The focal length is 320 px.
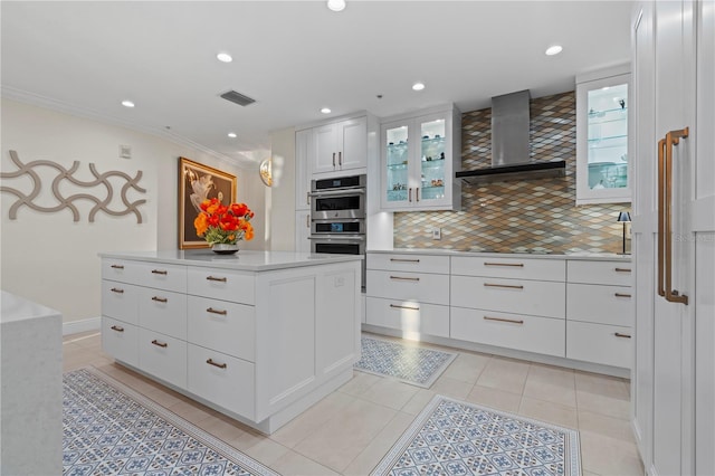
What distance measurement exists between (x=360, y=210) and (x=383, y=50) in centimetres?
162

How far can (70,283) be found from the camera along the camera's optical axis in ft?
11.5

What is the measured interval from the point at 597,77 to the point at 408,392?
2.92 metres

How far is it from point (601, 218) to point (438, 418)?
235cm

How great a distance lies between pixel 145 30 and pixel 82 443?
8.22 ft

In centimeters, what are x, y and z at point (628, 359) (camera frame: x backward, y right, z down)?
(-234, 196, 88)

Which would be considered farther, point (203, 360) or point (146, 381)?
point (146, 381)

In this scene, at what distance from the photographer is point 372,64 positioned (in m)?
2.62

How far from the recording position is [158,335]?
6.94ft

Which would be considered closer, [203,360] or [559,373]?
[203,360]

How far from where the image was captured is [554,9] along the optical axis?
198 centimetres

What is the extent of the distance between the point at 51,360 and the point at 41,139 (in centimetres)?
400

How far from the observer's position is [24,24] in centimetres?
213

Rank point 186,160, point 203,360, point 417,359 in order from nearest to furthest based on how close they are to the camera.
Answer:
point 203,360 < point 417,359 < point 186,160

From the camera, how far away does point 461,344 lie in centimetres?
303

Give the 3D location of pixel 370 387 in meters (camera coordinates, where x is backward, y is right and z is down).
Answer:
(-2.27, 0.09, 1.04)

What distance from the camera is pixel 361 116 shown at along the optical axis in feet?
11.9

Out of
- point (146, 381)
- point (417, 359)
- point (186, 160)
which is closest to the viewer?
point (146, 381)

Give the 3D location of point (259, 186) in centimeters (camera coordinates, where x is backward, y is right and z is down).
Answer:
(-645, -194, -103)

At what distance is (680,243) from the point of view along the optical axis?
0.95m

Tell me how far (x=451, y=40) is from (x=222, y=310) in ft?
7.65

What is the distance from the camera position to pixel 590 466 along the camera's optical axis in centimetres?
149

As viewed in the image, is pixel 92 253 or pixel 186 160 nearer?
pixel 92 253
